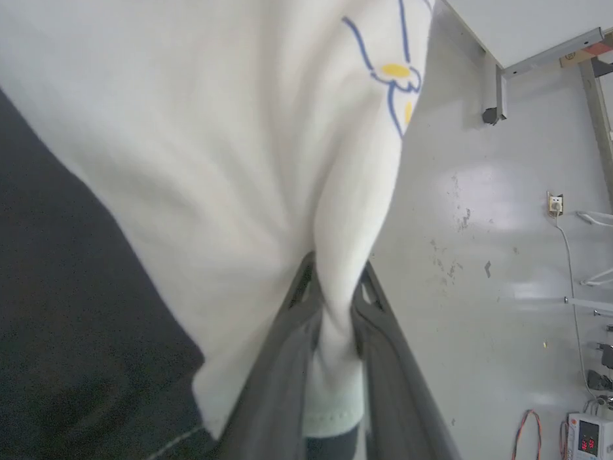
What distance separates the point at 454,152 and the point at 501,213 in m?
0.335

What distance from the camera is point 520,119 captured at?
1.308 m

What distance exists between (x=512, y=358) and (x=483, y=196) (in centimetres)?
55.8

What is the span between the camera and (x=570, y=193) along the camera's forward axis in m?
1.619

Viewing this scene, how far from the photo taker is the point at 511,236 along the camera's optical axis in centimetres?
113.4

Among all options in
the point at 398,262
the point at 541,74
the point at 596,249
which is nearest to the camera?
the point at 398,262

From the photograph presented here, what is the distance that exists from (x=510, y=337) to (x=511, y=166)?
0.632 meters

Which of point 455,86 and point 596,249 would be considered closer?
point 455,86

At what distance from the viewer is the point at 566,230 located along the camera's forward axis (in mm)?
1508

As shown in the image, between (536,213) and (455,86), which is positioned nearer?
(455,86)

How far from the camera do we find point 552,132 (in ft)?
5.057

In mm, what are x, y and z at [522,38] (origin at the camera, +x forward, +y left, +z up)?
(883, -624, 555)

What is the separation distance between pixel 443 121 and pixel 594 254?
1.586 meters

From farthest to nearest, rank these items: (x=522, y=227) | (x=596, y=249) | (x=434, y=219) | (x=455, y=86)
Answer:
(x=596, y=249)
(x=522, y=227)
(x=455, y=86)
(x=434, y=219)

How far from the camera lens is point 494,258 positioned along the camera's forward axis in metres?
1.039

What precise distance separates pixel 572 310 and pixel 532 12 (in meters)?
1.330

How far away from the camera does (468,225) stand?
3.160 ft

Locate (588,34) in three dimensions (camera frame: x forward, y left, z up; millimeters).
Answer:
(819, -775, 540)

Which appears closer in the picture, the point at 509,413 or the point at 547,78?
the point at 509,413

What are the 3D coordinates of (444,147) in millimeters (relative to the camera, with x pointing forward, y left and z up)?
(925, -403, 242)

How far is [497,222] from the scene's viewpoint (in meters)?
1.076

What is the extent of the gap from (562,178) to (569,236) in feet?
0.989

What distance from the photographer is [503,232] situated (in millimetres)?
1099
